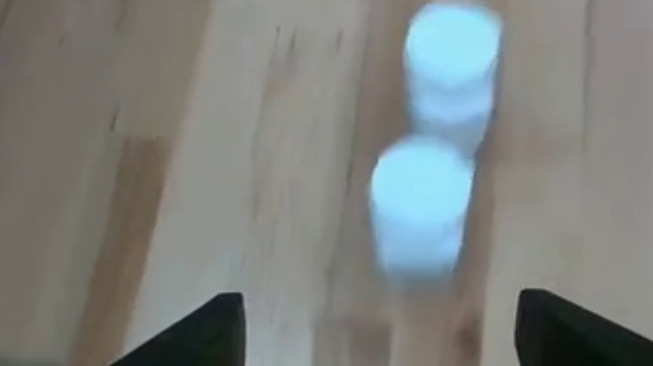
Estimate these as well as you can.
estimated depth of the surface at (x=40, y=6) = 39.8 cm
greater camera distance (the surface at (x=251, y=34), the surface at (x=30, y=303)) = The surface at (x=251, y=34)
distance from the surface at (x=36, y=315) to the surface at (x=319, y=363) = 14.8 cm
